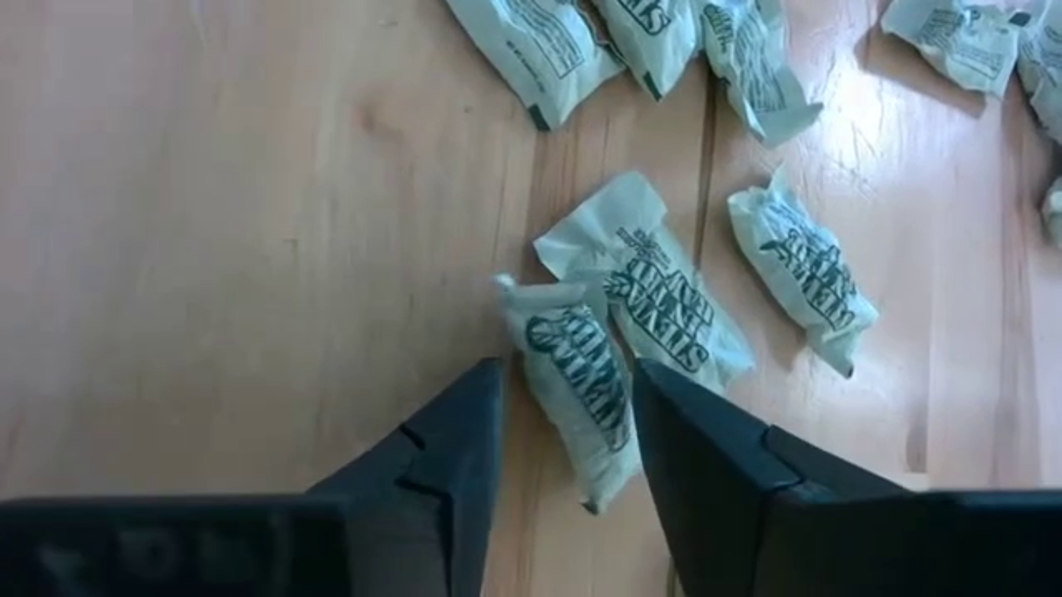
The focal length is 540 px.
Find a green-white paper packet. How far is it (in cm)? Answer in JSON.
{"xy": [614, 241], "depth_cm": 11.8}
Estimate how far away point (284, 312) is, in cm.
9.7
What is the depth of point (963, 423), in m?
0.16
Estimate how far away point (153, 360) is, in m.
0.09
